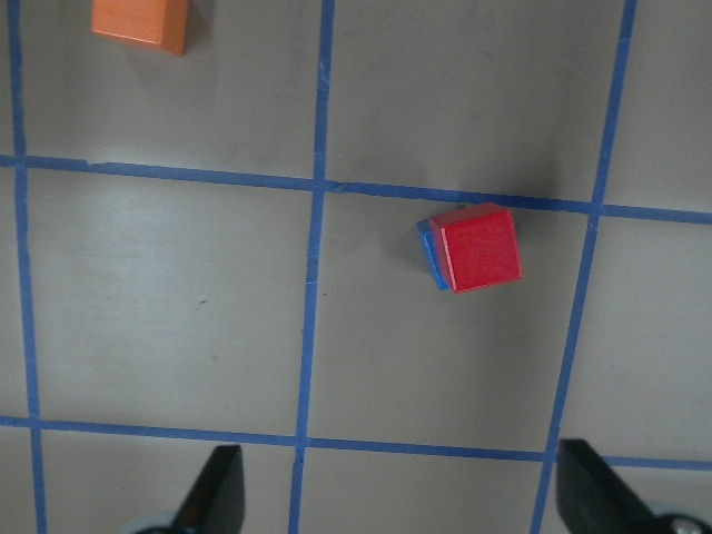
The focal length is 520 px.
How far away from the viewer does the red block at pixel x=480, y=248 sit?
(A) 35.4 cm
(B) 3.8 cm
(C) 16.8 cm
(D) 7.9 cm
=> A
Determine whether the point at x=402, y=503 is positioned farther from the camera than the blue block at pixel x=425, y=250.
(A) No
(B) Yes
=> B
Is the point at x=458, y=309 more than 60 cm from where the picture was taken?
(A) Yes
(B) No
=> B
